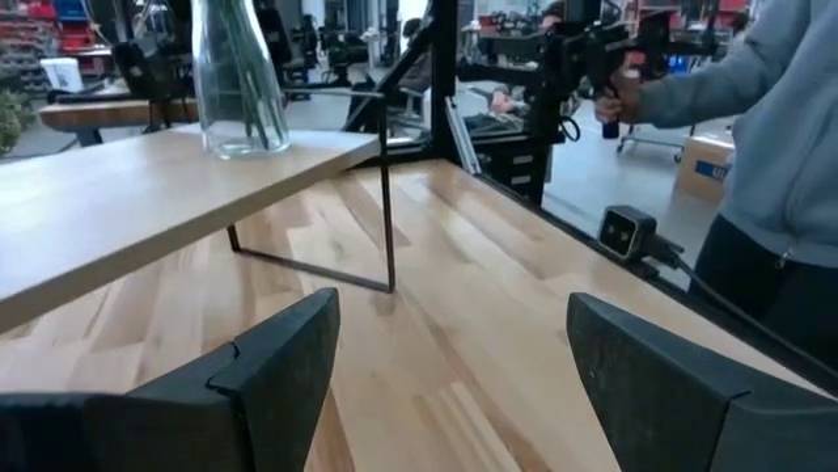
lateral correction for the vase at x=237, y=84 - Left
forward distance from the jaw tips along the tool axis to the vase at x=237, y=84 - 0.210 meters
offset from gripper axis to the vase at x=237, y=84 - 0.137 meters to the left / 0.056 meters up
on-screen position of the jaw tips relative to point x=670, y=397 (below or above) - Above
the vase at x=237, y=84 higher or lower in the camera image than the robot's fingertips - Higher
